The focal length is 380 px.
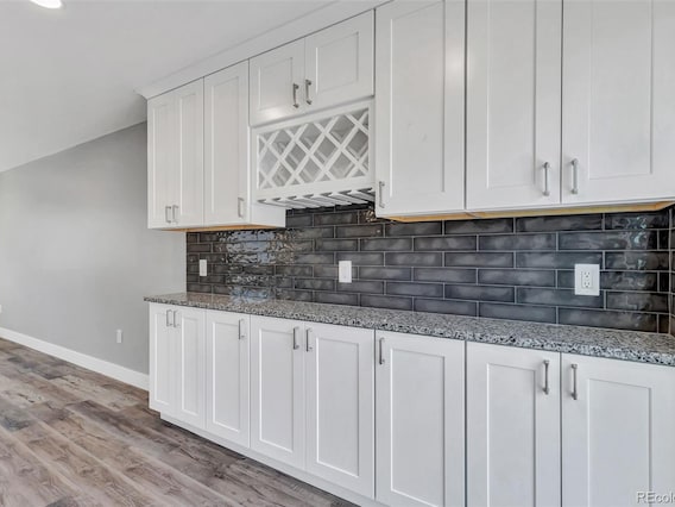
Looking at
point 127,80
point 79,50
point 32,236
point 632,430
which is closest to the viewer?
point 632,430

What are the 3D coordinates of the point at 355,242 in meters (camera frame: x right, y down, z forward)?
(0.11, -0.07, 2.20)

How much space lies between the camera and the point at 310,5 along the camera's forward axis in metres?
1.78

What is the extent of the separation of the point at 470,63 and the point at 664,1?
60 centimetres

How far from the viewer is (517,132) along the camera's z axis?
4.75ft

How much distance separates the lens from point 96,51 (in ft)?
7.10

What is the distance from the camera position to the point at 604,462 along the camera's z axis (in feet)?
4.15

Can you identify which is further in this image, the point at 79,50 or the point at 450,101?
the point at 79,50

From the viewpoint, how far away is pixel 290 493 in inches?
75.7

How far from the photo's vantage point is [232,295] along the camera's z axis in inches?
107

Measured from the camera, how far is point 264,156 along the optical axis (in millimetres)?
2209

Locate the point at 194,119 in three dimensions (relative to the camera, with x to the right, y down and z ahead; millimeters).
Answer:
(-939, -874, 2462)

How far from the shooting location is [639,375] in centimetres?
121

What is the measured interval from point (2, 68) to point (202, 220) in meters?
1.56

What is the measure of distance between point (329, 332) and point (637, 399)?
1164 millimetres

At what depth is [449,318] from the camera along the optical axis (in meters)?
1.79

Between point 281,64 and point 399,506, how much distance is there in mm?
2234

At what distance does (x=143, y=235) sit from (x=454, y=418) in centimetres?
303

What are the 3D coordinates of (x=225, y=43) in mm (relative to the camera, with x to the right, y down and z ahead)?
(-632, -1177, 2115)

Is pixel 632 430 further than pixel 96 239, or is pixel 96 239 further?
pixel 96 239

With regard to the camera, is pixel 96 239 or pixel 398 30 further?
pixel 96 239

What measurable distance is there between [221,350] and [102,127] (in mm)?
2620

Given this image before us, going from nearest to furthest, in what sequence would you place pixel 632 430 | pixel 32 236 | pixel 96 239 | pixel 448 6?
pixel 632 430 → pixel 448 6 → pixel 96 239 → pixel 32 236
